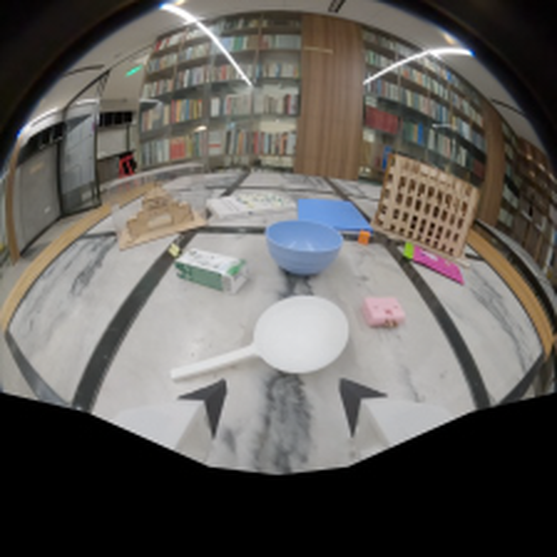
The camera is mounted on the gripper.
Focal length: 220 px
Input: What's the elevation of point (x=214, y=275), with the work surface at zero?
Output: about 3 cm
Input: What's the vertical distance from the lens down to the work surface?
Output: about 23 cm
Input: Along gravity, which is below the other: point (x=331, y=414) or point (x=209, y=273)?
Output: point (x=331, y=414)
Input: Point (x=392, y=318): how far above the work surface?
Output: about 2 cm
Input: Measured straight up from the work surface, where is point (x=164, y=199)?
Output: about 10 cm
